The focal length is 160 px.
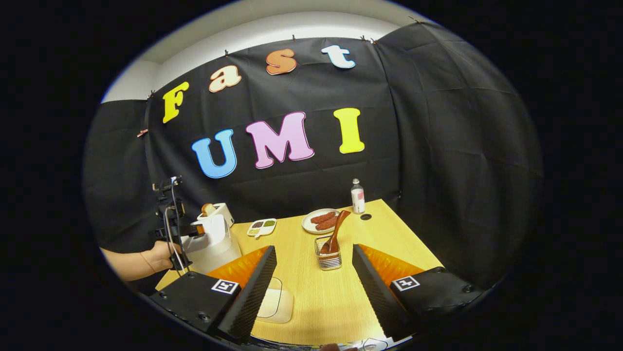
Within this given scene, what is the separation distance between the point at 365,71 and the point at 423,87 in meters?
0.415

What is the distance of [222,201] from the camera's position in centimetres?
91.1

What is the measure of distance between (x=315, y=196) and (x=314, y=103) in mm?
628

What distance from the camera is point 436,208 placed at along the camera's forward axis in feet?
2.208

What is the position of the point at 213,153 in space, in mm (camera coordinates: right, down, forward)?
(-620, -180, 821)

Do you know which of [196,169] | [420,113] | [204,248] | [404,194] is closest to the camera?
[204,248]

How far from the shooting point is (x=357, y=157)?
0.900 metres

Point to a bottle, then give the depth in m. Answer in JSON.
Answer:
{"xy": [357, 196], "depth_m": 0.688}

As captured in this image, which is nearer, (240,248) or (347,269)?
(347,269)

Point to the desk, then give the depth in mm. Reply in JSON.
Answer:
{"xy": [340, 292], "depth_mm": 322}

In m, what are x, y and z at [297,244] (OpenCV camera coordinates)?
(-0.066, 0.311, 0.605)

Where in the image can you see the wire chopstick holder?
[329,258]

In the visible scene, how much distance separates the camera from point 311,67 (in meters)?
0.736

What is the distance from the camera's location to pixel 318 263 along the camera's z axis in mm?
470

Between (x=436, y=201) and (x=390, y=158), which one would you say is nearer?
(x=436, y=201)

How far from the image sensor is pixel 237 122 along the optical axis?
0.794 metres

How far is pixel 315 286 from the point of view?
364mm

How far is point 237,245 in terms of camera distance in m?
0.560

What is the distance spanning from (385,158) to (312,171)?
1.562ft

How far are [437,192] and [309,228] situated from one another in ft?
2.409

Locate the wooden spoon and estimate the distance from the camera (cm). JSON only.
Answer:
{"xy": [335, 233], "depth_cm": 46.3}
